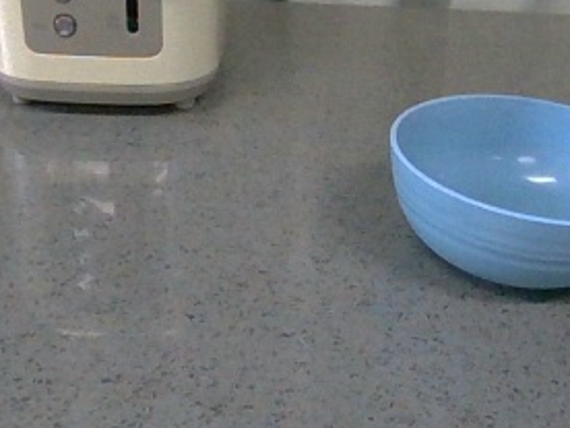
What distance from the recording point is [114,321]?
13.89 inches

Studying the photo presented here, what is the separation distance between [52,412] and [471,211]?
7.32 inches

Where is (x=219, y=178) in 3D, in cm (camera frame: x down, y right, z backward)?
(-2.0, -3.8, -47.6)

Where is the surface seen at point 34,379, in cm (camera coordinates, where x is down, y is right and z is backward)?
(6.5, -9.9, -31.8)

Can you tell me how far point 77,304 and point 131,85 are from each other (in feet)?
0.65

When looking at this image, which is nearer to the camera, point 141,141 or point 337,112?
point 141,141

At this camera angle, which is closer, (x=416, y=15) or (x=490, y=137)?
(x=490, y=137)

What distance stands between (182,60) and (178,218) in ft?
0.42

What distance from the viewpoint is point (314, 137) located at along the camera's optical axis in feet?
1.74

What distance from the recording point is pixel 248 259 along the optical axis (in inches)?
15.81

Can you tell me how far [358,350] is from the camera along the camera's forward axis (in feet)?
1.13

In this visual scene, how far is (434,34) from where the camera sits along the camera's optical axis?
744 millimetres

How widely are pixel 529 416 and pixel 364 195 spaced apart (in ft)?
0.59

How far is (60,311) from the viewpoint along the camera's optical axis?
357 millimetres

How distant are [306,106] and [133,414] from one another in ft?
1.05

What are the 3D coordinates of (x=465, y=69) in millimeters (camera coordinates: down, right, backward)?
(-114, 142, -665)

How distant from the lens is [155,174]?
47.4cm

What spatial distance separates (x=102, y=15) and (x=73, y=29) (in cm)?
2.0

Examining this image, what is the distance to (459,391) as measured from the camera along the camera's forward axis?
1.068ft

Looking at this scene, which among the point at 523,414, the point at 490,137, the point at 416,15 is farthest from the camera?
the point at 416,15

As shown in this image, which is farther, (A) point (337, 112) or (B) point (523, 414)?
(A) point (337, 112)

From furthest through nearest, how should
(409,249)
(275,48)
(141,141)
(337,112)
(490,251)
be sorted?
1. (275,48)
2. (337,112)
3. (141,141)
4. (409,249)
5. (490,251)

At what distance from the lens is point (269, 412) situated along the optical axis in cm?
30.9
